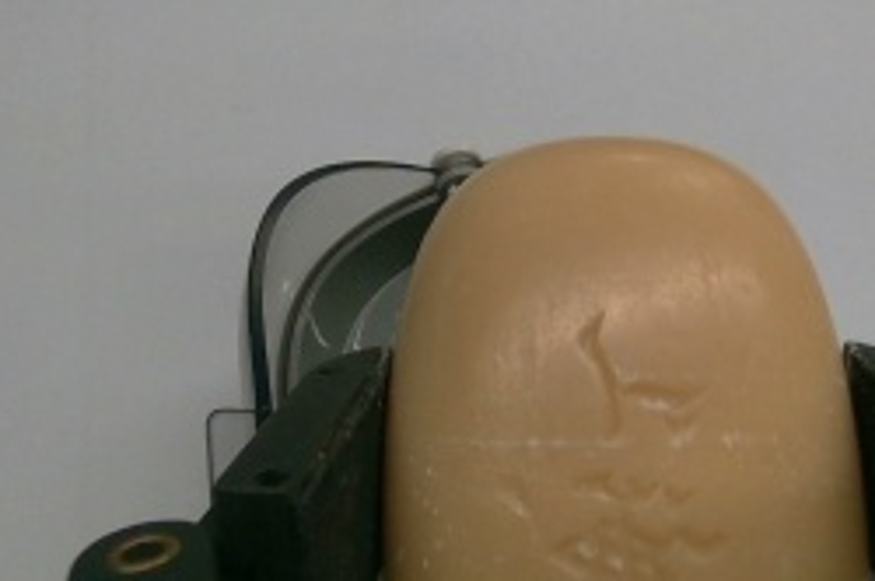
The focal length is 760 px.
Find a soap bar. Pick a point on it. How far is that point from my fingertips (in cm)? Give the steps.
Where the fingertips would meet: pixel (600, 407), depth ≈ 11.4 cm
Soap bar: pixel (631, 572), depth ≈ 7.3 cm
Forward = object depth - fingertip depth = 7.3 - 11.4 = -4.1 cm
Right of the fingertips ≈ 0.0 cm
Down from the fingertips ≈ 1.3 cm
Total distance = √(forward² + right² + down²) = √((-4.1)² + 0.0² + 1.3²) = 4.3 cm
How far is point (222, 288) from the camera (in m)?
0.18
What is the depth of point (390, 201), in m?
0.14
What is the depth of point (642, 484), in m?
0.07
